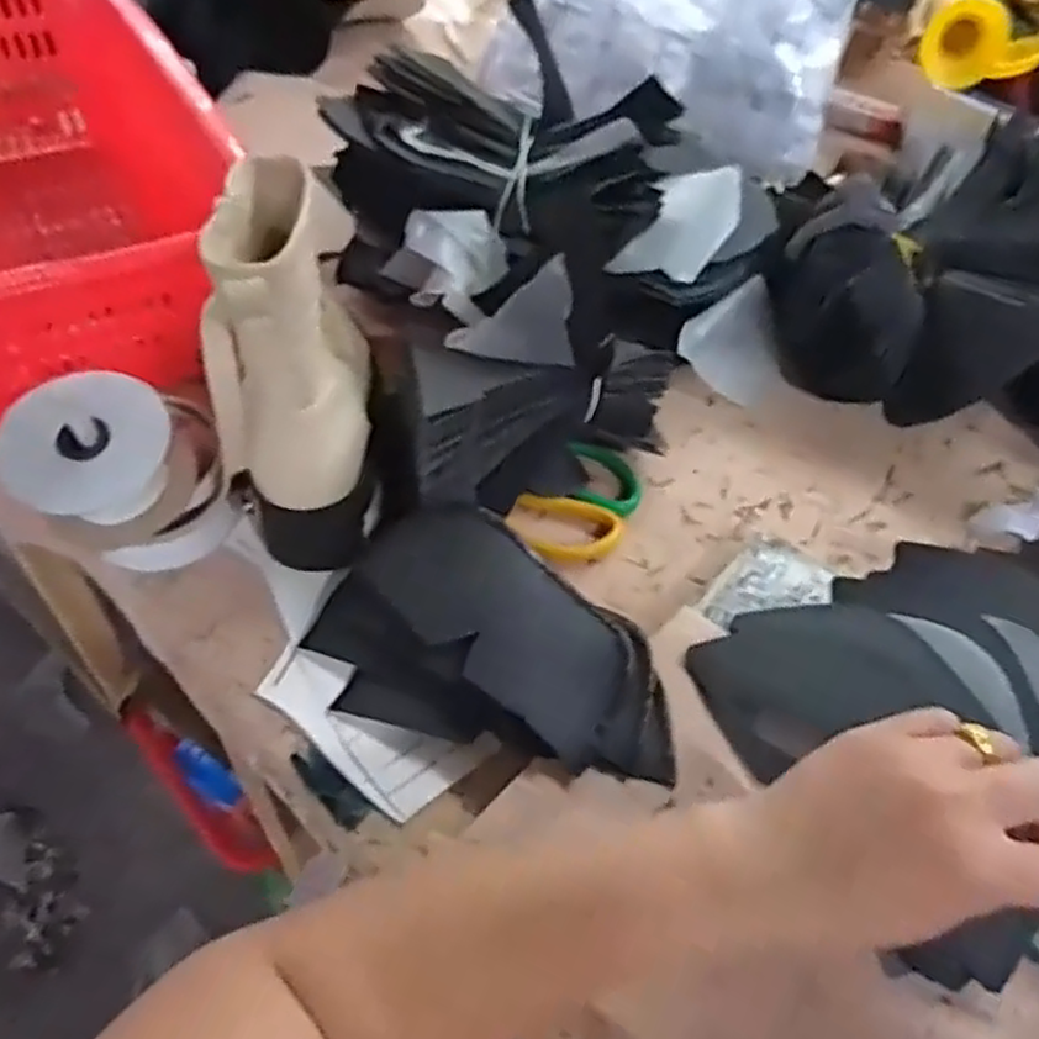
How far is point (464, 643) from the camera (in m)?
0.503
